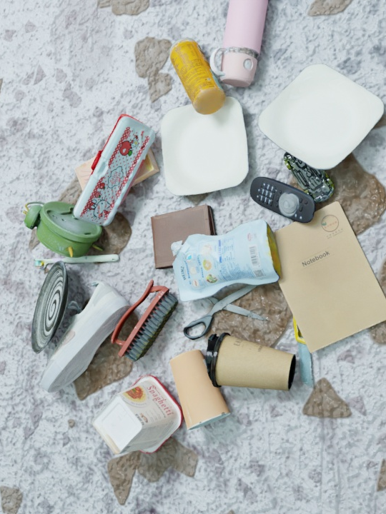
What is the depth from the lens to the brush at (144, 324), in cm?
117.7
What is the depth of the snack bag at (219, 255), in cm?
110.4
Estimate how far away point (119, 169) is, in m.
1.119
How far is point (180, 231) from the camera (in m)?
1.155
